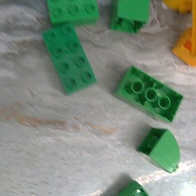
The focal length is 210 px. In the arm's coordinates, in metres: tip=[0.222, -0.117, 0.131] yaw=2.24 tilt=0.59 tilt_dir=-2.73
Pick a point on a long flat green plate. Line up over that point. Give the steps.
Long flat green plate: at (69, 59)
Spot straight below the gripper: (74, 149)
Gap right in the image ≈ -0.009 m
Gap up in the image ≈ 0.086 m
Image right, in the arm's axes = (cos(yaw), sin(yaw)) = (cos(2.24), sin(2.24)) = (-0.620, 0.784)
Image up, in the arm's axes = (-sin(yaw), cos(yaw)) = (-0.784, -0.620)
Move = gap right × image right + gap up × image up = -0.009 × (-0.620, 0.784) + 0.086 × (-0.784, -0.620) = (-0.062, -0.060) m
New position = tip + move = (0.222, -0.117) + (-0.062, -0.060) = (0.160, -0.177) m
Distance to move = √((-0.062)² + (-0.060)²) = 0.086 m
Already lined up (within 0.02 m)? 0.086 ≥ 0.02, so no
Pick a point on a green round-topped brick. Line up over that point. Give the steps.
Green round-topped brick: at (161, 149)
Spot straight below the gripper: (74, 149)
Gap right in the image ≈ 0.078 m
Gap up in the image ≈ 0.001 m
Image right, in the arm's axes = (cos(yaw), sin(yaw)) = (cos(2.24), sin(2.24)) = (-0.620, 0.784)
Image up, in the arm's axes = (-sin(yaw), cos(yaw)) = (-0.784, -0.620)
Move = gap right × image right + gap up × image up = 0.078 × (-0.620, 0.784) + 0.001 × (-0.784, -0.620) = (-0.049, 0.061) m
New position = tip + move = (0.222, -0.117) + (-0.049, 0.061) = (0.173, -0.056) m
Distance to move = √((-0.049)² + 0.061²) = 0.078 m
Already lined up (within 0.02 m)? 0.078 ≥ 0.02, so no
